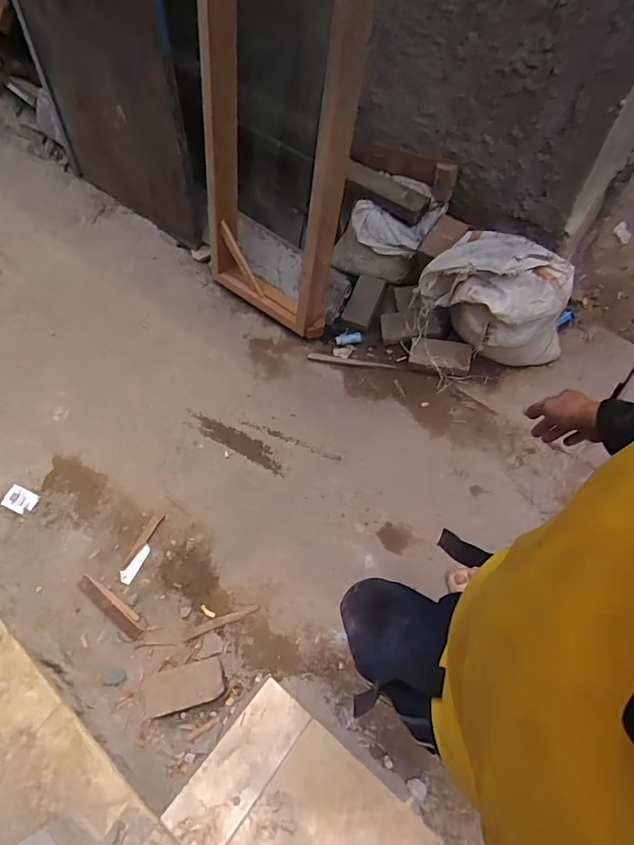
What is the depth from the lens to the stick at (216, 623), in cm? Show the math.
Edge pixels: (182, 641), (259, 608)
Actual size parallel to the image plane ≈ 25.3 cm
Size in the image = √((259 - 182)² + (641 - 608)²) = 84 px
Focal length ≈ 460 px
Depth = focal length · actual size / size in the image = 460 · 25.3 / 84 = 138.5 cm
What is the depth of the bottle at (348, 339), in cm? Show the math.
Edge pixels: (335, 340), (362, 337)
Actual size parallel to the image plane ≈ 10.4 cm
Size in the image = √((362 - 335)² + (340 - 337)²) = 27 px
Depth = focal length · actual size / size in the image = 460 · 10.4 / 27 = 177.2 cm
